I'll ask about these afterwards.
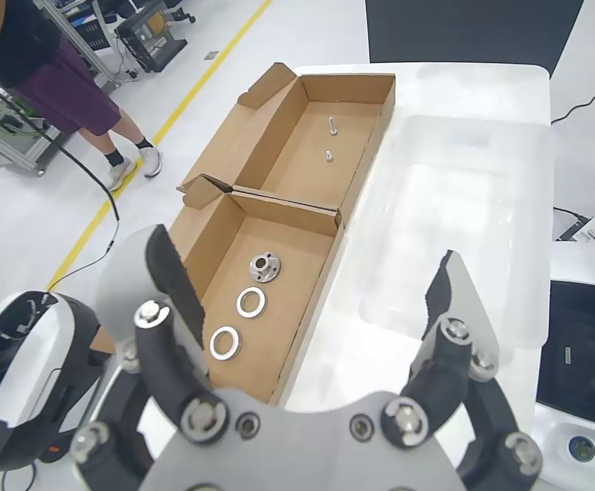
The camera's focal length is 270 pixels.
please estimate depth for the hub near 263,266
465mm
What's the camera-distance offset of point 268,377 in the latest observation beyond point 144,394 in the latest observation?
311mm
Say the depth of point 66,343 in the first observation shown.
1113mm
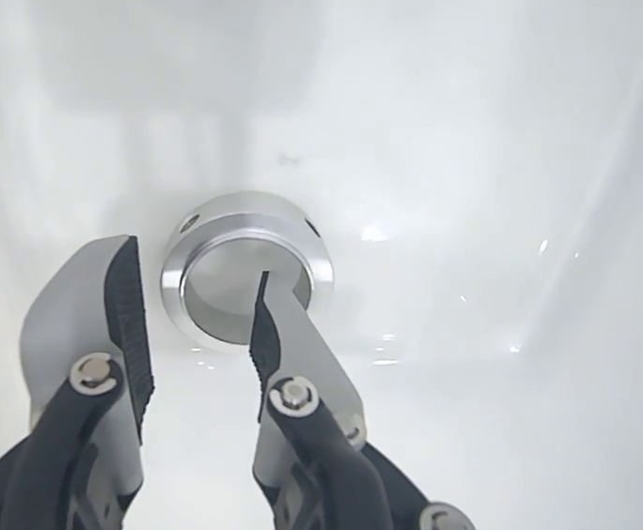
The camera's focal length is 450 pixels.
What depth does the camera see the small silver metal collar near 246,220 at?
121mm
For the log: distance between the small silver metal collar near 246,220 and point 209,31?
47mm
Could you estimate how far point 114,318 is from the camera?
91mm
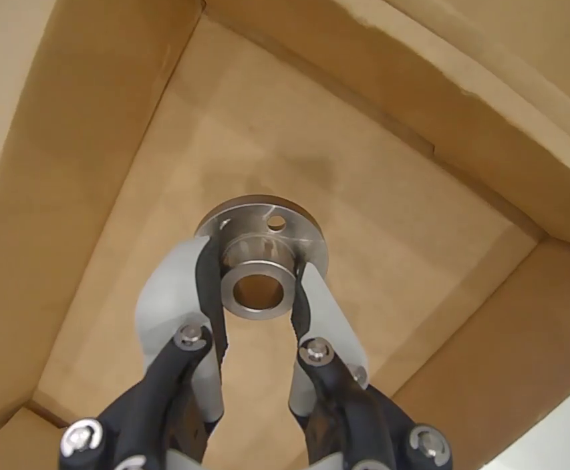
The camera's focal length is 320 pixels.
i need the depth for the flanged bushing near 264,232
122mm
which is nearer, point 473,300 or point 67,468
point 67,468
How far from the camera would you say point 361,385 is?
82mm
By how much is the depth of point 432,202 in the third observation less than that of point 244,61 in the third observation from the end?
2025mm
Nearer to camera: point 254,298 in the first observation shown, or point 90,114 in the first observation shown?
point 254,298 in the first observation shown
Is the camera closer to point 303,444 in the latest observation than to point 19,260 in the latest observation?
no
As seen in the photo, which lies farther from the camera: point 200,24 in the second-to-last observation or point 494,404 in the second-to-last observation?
point 494,404 in the second-to-last observation
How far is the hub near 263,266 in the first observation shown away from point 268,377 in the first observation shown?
172mm
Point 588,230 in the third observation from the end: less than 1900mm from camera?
yes
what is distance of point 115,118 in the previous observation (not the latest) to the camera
109mm
